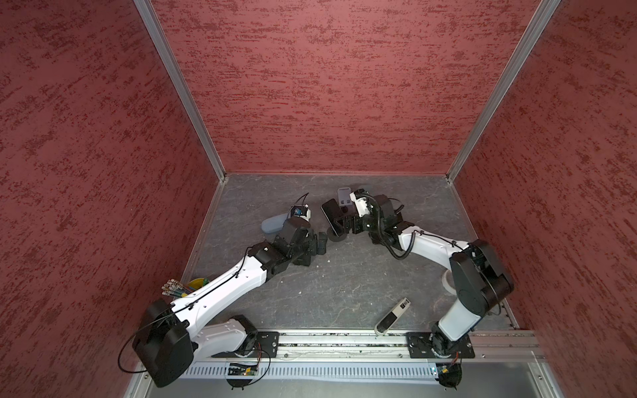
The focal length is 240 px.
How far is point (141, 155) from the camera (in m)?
0.73
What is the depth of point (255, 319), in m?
0.81
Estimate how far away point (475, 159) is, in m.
1.09
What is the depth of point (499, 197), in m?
0.94
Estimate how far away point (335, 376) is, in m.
0.71
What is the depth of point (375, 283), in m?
0.89
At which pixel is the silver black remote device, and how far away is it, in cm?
(383, 328), 74.1 cm
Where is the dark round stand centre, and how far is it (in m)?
(331, 234), 0.978 m
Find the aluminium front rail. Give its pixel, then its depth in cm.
(234, 346), 61.3 cm
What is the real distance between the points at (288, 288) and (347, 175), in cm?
62.2
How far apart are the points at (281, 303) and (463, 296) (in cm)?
58.0
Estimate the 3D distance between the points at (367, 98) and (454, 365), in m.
0.95
